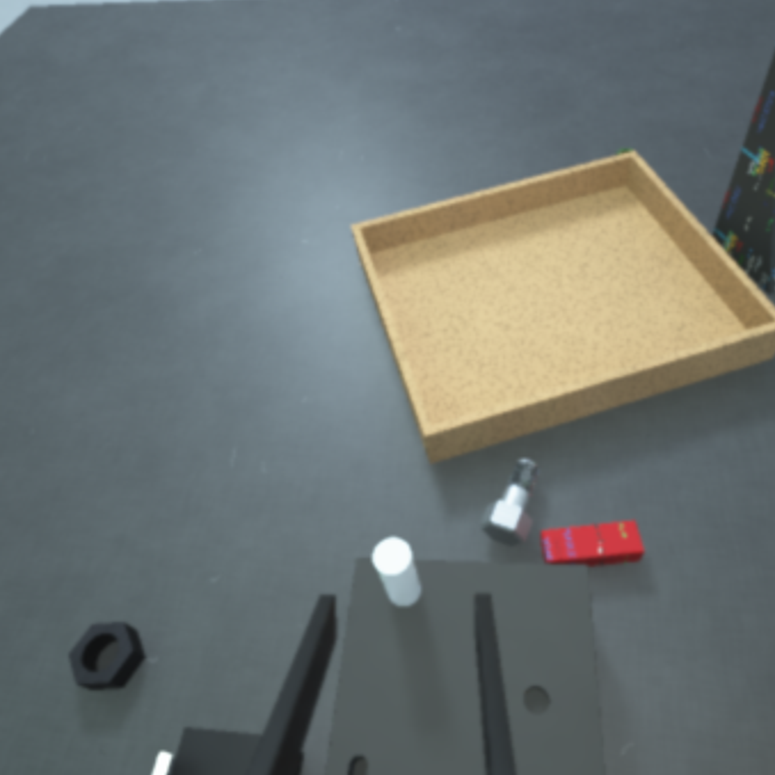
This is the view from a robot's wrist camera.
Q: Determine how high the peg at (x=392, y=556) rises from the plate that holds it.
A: 0.05 m
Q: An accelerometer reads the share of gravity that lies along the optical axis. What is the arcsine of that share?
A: 52°
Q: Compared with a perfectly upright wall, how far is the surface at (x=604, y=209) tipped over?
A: 90°
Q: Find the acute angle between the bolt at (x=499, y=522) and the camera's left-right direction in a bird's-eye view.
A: 64°
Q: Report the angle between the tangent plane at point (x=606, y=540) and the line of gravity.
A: 90°
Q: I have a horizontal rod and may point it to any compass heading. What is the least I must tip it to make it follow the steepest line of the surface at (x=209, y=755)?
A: 0°
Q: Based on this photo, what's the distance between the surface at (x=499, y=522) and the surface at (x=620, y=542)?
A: 0.07 m
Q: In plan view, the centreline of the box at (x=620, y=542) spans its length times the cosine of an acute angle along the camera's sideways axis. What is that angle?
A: 2°
